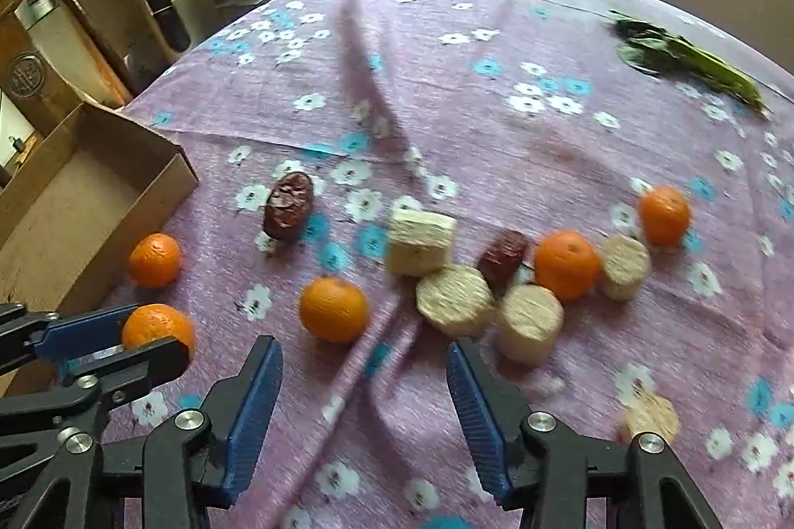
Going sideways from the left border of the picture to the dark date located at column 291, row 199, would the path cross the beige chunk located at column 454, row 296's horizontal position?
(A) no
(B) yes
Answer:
A
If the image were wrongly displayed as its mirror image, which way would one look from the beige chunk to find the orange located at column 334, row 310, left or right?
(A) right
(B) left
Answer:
A
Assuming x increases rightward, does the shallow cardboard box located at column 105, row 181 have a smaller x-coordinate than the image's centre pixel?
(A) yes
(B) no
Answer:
A
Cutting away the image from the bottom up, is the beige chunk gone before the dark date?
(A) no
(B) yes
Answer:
B
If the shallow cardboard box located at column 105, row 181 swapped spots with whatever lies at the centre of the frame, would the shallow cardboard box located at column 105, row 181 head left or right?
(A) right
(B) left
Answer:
A
